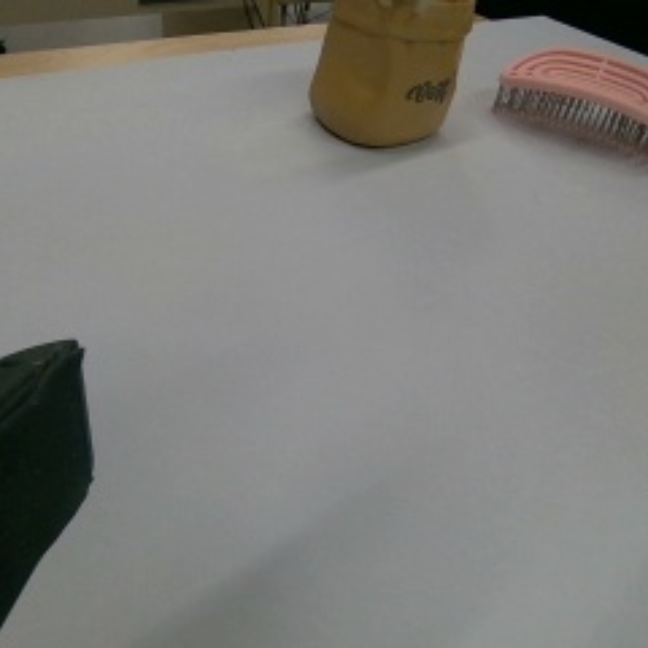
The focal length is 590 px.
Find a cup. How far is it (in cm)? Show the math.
Position in the image: (392, 74)
Opposite edges: (322, 49), (455, 84)
Span in pixels = sqrt((455 - 322)^2 + (84 - 49)^2) = 138 px
Actual span: about 7.7 cm
Depth = focal length * actual span / span in pixels = 590 * 7.7 / 138 = 32.9 cm
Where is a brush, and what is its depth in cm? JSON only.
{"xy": [603, 93], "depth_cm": 36.7}
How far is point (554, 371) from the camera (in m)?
0.217
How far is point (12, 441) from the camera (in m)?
0.068
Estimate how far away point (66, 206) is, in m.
0.256
